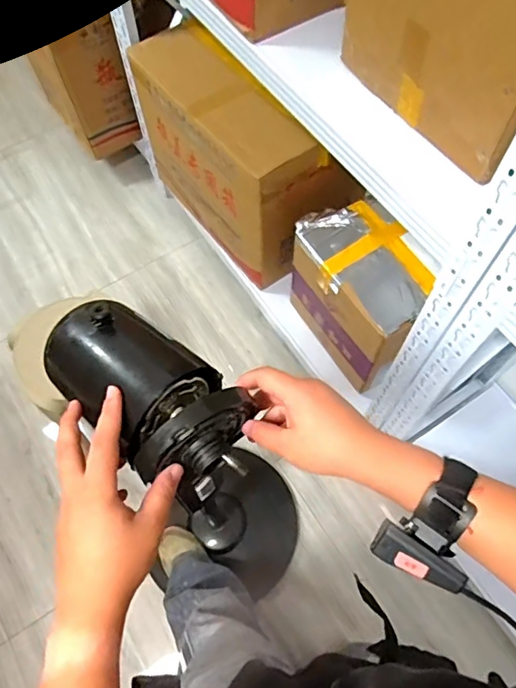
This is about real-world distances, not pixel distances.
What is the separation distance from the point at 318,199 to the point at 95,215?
0.982m

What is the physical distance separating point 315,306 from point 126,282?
2.057 ft

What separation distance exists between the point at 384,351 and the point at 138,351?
76.8 cm

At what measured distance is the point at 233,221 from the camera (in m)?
1.349

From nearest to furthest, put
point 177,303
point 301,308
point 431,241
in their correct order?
point 431,241
point 301,308
point 177,303

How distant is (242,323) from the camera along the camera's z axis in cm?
167.4

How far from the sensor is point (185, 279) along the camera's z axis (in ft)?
5.653

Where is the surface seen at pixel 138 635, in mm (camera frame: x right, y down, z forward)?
(-291, 710, 1254)

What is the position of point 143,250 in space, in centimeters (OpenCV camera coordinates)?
(-38.4, -31.6, 173.5)

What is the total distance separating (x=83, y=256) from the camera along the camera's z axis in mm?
1764

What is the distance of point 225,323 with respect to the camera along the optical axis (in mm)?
1648

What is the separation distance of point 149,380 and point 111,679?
0.217 metres

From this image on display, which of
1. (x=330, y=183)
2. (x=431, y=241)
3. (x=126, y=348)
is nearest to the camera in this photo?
(x=126, y=348)

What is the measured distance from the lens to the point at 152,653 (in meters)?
1.240

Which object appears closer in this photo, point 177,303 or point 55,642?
point 55,642

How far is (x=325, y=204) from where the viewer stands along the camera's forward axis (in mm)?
1234

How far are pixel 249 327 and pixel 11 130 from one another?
1294mm

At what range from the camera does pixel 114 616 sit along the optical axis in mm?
342

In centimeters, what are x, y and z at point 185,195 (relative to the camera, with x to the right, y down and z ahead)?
(-22.0, -44.9, 155.5)

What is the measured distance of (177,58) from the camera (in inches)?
51.99

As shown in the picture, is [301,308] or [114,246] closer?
[301,308]

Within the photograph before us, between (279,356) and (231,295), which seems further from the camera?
(231,295)

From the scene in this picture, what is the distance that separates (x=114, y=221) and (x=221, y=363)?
74.8 cm
